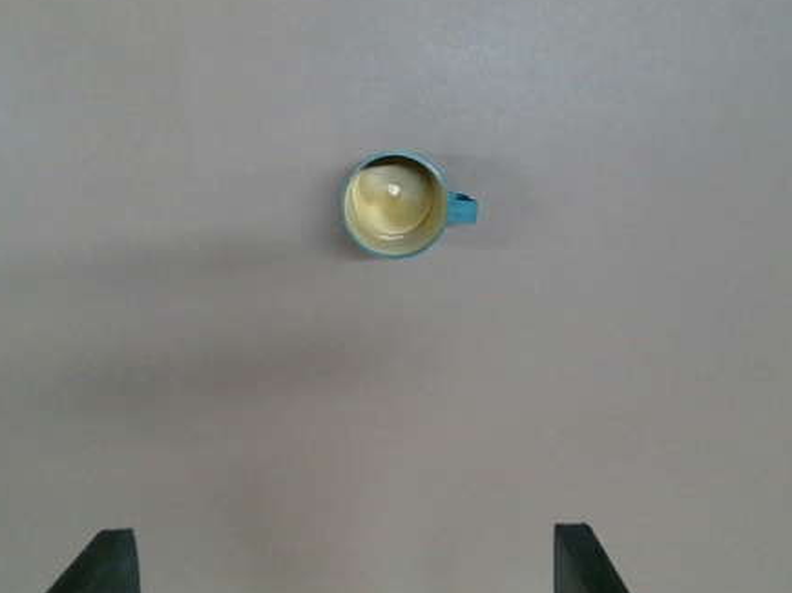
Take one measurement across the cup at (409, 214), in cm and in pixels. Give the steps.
Actual size ≈ 9.3 cm
Endpoints: (377, 155), (428, 247)
Size in pixels = √((428 - 377)² + (247 - 155)²) = 105 px
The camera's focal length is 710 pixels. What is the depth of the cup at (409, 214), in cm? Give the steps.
Distance = focal length · actual size / size in pixels = 710 · 9.3 / 105 = 62.9 cm
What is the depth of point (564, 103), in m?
0.613
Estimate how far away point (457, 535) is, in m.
0.696
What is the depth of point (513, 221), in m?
0.634
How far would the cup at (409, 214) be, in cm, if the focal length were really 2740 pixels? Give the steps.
Distance = focal length · actual size / size in pixels = 2740 · 9.3 / 105 = 242.7 cm
